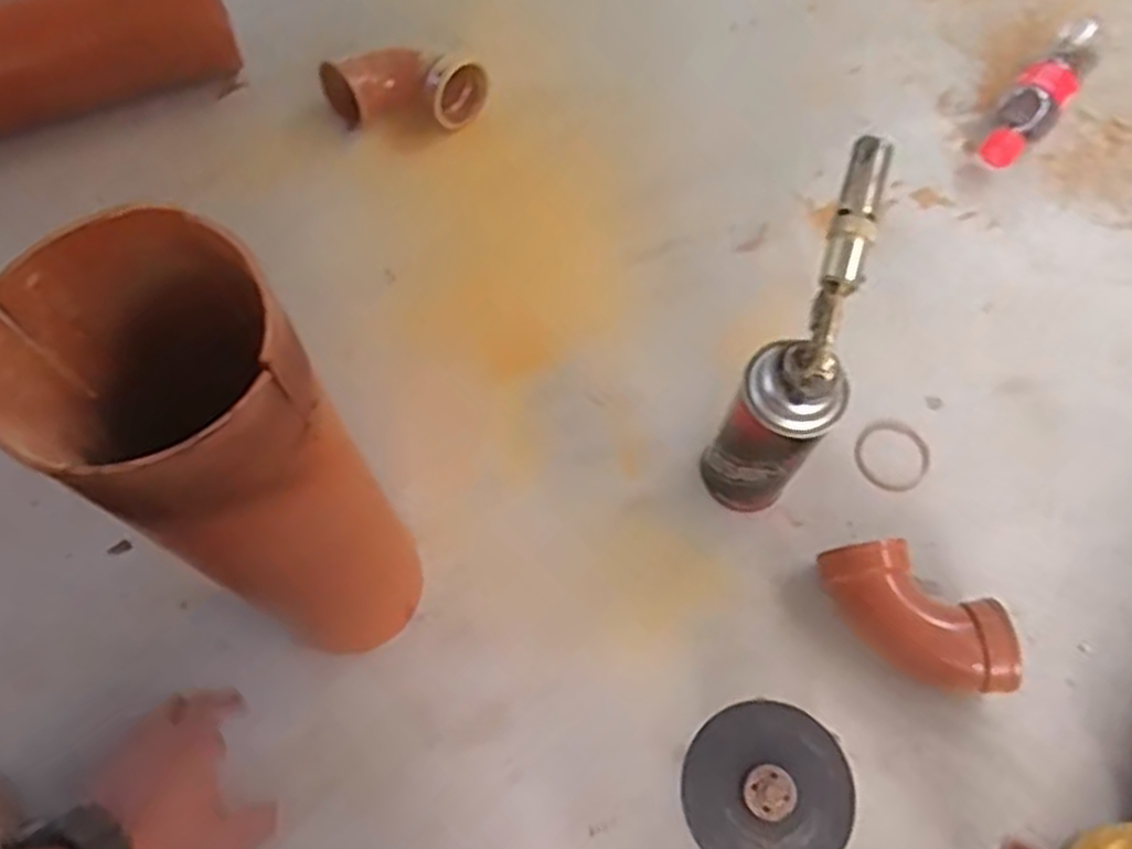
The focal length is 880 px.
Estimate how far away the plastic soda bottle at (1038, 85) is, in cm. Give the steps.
Opposite edges: (1090, 17), (991, 169)
True size ≈ 16.8 cm
Size in pixels = √((1090 − 991)² + (169 − 17)²) = 181 px
Depth = focal length × true size / size in pixels = 880 × 16.8 / 181 = 81.7 cm
